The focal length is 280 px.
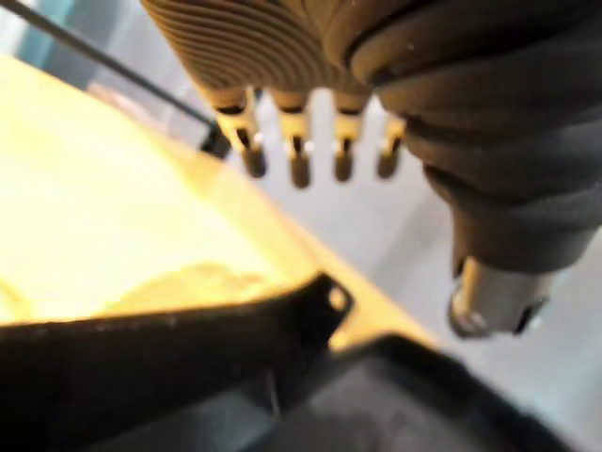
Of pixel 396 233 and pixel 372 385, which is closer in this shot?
pixel 372 385

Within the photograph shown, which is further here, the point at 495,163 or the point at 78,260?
the point at 78,260

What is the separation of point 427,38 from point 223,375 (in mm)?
101

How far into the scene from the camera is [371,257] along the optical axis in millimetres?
642

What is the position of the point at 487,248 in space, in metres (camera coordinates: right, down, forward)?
(0.061, 0.005, 0.098)

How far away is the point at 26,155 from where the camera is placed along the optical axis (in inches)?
7.45

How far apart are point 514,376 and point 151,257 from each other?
61.5cm

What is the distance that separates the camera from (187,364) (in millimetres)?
68

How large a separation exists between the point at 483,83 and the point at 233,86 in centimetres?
10.9

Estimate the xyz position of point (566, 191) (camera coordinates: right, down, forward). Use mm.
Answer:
(78, -13, 87)

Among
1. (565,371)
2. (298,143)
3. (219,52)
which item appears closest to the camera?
(219,52)

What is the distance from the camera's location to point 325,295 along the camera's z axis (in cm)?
12.8

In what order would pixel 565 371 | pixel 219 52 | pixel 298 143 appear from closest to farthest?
pixel 219 52, pixel 298 143, pixel 565 371

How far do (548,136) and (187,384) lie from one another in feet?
0.36

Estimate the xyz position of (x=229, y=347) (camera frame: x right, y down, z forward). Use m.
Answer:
(-0.022, 0.032, 0.080)

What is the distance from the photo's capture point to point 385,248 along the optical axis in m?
0.63

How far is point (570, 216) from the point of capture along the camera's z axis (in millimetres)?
81

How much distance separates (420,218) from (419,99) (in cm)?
56.9

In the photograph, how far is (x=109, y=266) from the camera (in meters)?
0.15

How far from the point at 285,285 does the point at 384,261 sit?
46.4cm

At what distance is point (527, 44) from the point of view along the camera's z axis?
0.210 feet

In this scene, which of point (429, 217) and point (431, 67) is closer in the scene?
point (431, 67)

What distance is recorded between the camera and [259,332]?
0.09m
